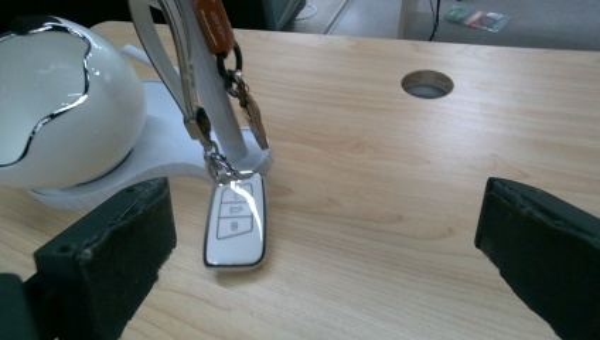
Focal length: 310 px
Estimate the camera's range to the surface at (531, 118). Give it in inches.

10.2 in

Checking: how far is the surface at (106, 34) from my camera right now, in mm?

495 mm

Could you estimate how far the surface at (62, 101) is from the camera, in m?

0.276 m

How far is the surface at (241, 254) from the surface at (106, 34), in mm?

492 mm

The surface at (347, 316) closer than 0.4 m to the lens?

yes

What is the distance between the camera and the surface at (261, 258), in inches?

7.6 in

